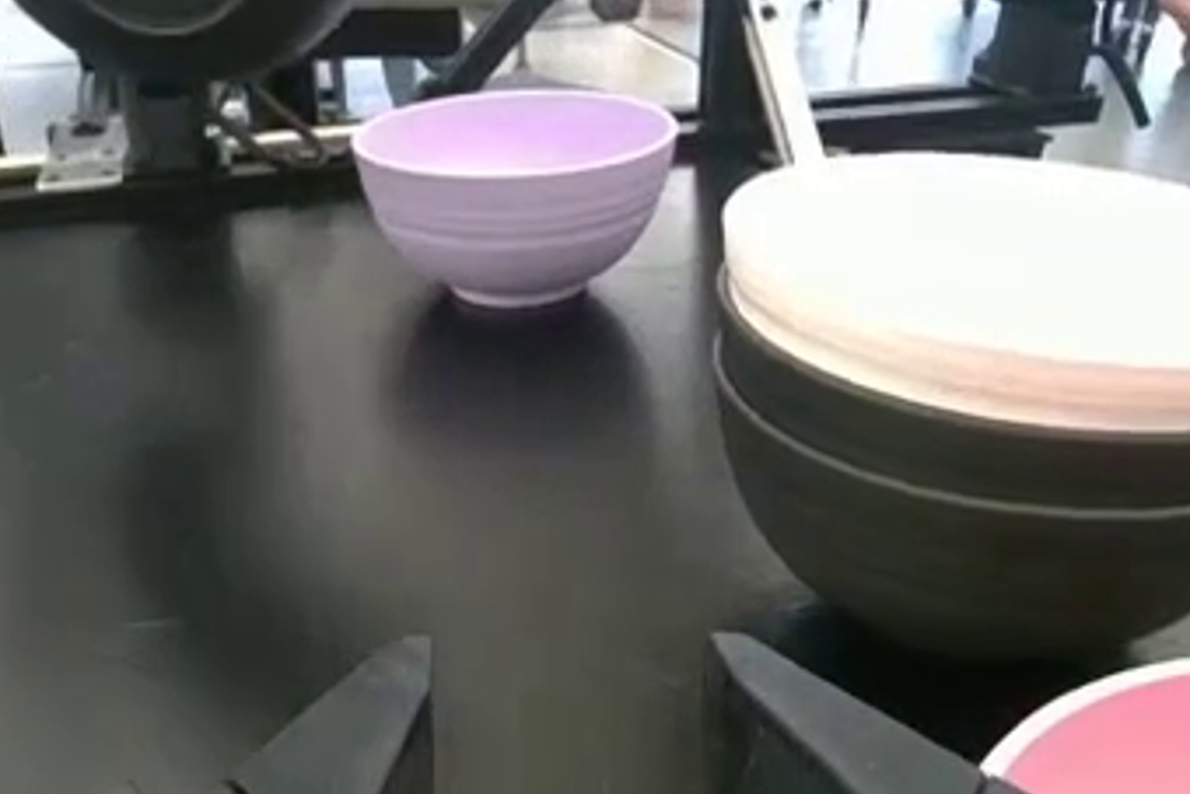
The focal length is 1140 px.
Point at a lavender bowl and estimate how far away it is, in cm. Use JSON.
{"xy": [516, 243], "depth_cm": 48.8}
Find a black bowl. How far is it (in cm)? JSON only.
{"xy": [999, 578], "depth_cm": 25.3}
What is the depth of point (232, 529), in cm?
38.6
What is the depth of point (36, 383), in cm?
48.9
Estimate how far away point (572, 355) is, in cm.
49.5
